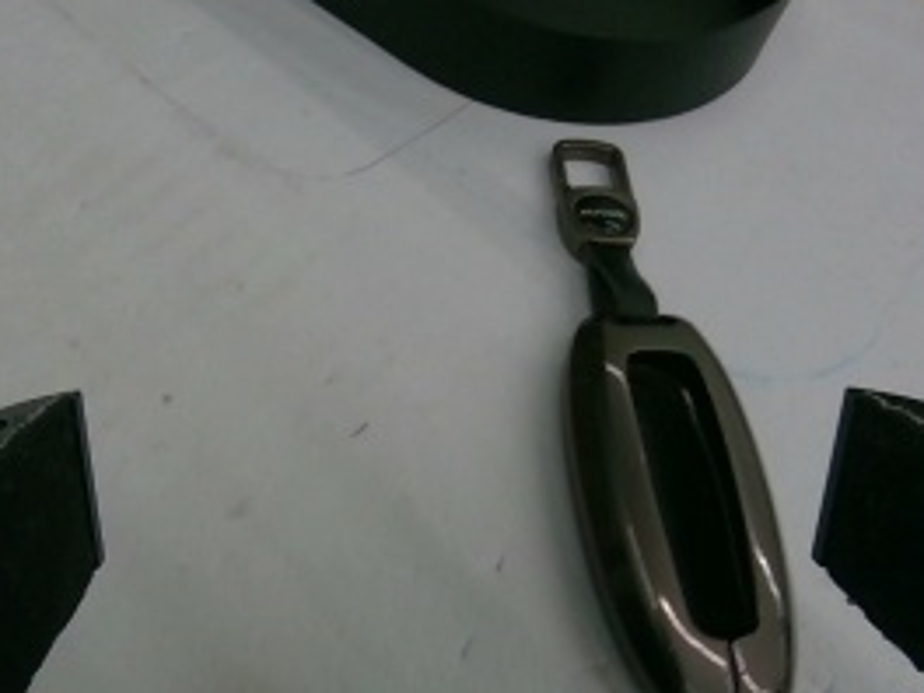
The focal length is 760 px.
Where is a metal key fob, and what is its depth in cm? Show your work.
Position in the image: (680, 540)
Endpoints: (571, 446), (739, 413)
Span in the image = √((739 - 571)² + (446 - 413)²) = 171 px
Actual span ≈ 3.6 cm
Depth = focal length · actual span / span in the image = 760 · 3.6 / 171 = 16.0 cm
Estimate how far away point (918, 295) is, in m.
0.21
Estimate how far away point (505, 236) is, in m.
0.20
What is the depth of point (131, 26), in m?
0.24
